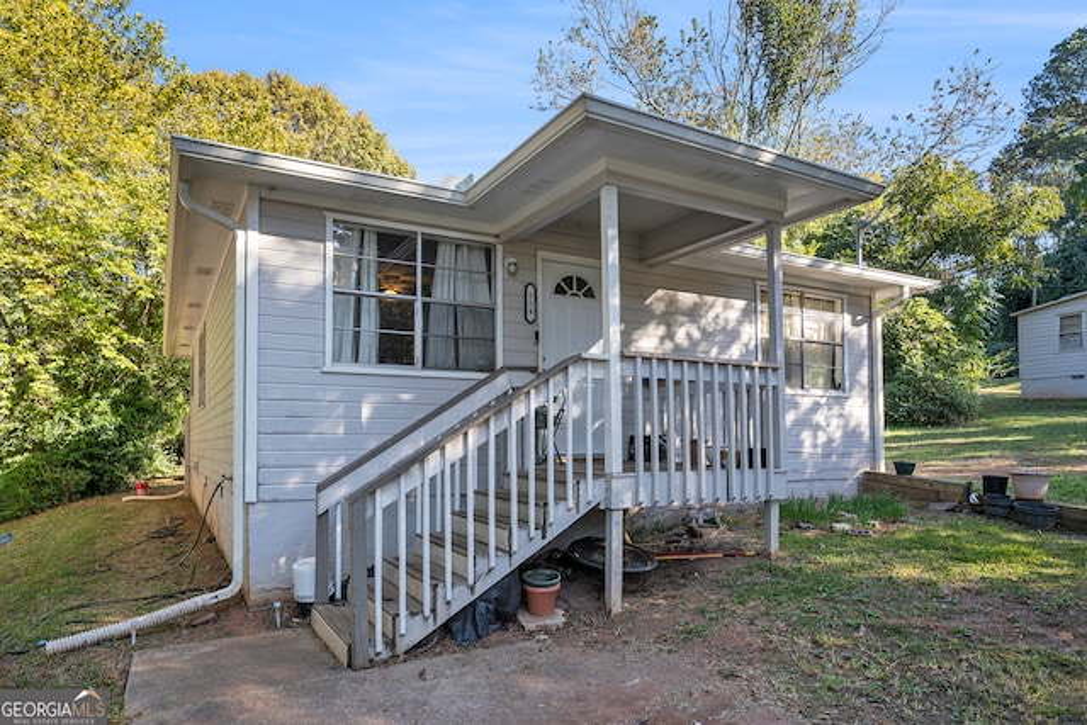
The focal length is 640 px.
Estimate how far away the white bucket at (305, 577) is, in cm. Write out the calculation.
Opposite edges: (303, 557), (303, 603)
Actual size ≈ 30.9 cm
Size in pixels = 603 - 557 = 46 px
Distance from the camera = focal length · actual size / size in pixels = 640 · 30.9 / 46 = 429.9 cm
